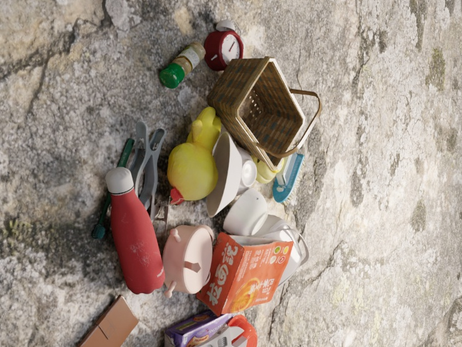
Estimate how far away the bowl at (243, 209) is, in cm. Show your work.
Opposite edges: (259, 191), (230, 234)
Actual span: about 11.2 cm
Span in pixels = sqrt((259 - 230)^2 + (234 - 191)^2) = 52 px
Focal length: about 570 px
Depth = focal length * actual span / span in pixels = 570 * 11.2 / 52 = 122.8 cm
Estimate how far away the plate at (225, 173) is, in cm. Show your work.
Opposite edges: (224, 131), (212, 217)
Actual span: about 17.5 cm
Span in pixels = sqrt((224 - 212)^2 + (217 - 131)^2) = 87 px
Depth = focal length * actual span / span in pixels = 570 * 17.5 / 87 = 114.7 cm
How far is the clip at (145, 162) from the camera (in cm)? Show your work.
Opposite edges: (162, 128), (149, 216)
Actual span: about 16.0 cm
Span in pixels = sqrt((162 - 149)^2 + (216 - 128)^2) = 89 px
Depth = focal length * actual span / span in pixels = 570 * 16.0 / 89 = 102.5 cm
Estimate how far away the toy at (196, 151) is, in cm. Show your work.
Opposite edges: (205, 107), (198, 200)
Actual span: about 18.3 cm
Span in pixels = sqrt((205 - 198)^2 + (200 - 107)^2) = 93 px
Depth = focal length * actual span / span in pixels = 570 * 18.3 / 93 = 112.2 cm
